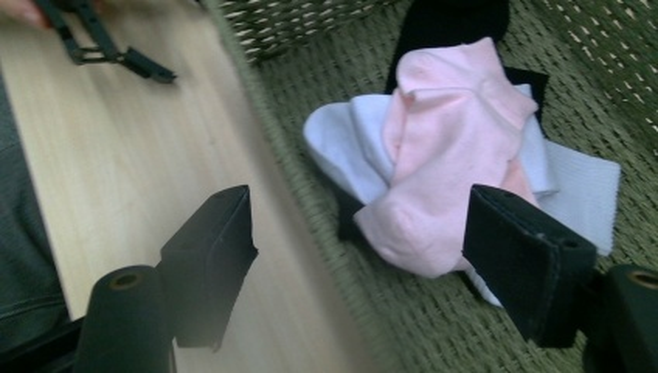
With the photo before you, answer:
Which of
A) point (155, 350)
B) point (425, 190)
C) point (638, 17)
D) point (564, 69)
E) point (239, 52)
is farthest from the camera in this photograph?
point (564, 69)

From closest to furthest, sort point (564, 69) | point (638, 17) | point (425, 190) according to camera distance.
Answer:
point (425, 190), point (638, 17), point (564, 69)

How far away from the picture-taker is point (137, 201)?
0.890 ft

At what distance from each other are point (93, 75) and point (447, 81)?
303 millimetres

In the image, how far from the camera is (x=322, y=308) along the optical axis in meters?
0.24

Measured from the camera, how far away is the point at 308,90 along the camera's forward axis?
27.7cm

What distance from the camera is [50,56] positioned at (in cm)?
31.0

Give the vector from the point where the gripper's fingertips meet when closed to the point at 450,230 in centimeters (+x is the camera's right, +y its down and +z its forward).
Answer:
(6.1, 1.9, 8.1)

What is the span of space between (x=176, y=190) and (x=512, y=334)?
0.27m

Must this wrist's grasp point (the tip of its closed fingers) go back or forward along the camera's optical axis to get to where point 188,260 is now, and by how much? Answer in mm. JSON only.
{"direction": "back", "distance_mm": 45}

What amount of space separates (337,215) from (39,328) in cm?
32.8

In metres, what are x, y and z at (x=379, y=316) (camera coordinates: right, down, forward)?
(0.036, 0.092, 0.237)

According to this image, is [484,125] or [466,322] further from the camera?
[466,322]

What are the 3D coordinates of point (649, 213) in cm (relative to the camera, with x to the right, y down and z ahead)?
(23.0, 2.0, 24.1)

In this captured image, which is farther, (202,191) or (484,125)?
(202,191)

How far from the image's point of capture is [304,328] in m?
0.24

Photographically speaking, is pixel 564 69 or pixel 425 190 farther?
pixel 564 69

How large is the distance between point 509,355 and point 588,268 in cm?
20.0

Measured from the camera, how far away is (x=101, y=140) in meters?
0.29

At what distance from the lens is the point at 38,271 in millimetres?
347

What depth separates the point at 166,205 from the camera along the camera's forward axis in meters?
0.27

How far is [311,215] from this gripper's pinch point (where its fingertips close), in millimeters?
32

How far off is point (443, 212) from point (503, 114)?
0.286ft

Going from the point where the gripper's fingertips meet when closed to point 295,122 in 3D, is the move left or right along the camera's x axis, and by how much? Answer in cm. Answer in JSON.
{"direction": "left", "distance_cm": 3.5}

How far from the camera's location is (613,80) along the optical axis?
25.6 centimetres

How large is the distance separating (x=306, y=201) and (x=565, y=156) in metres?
0.21

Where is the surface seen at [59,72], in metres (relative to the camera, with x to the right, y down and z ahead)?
(-0.245, -0.104, 0.305)
